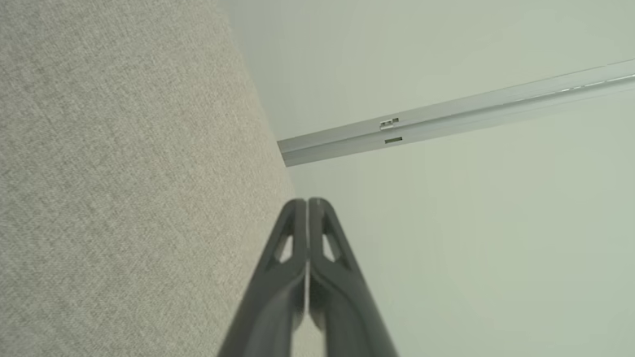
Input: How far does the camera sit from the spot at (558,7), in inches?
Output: 26.0
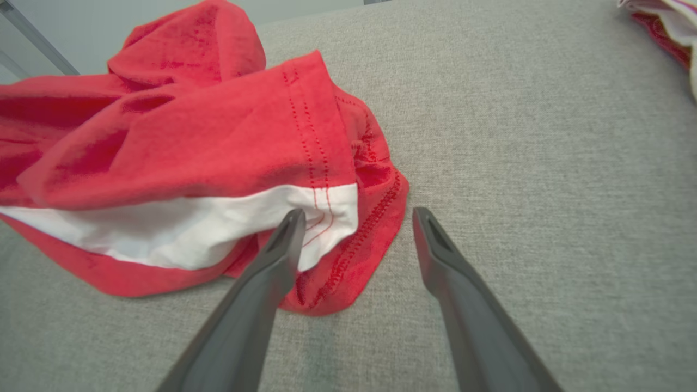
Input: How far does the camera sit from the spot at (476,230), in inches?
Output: 4.7
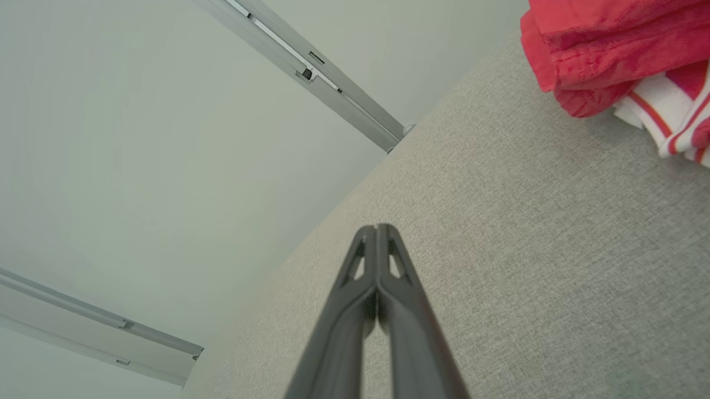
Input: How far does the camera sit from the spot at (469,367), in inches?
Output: 7.5
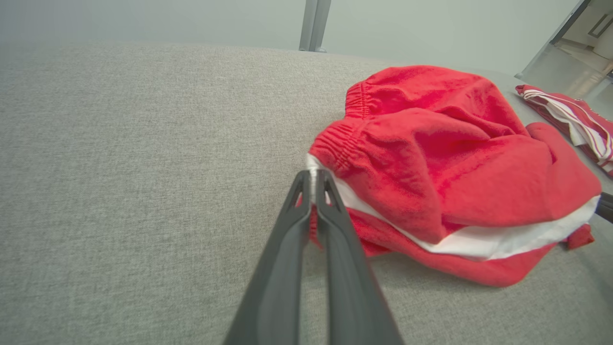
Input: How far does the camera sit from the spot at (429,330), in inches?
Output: 5.4
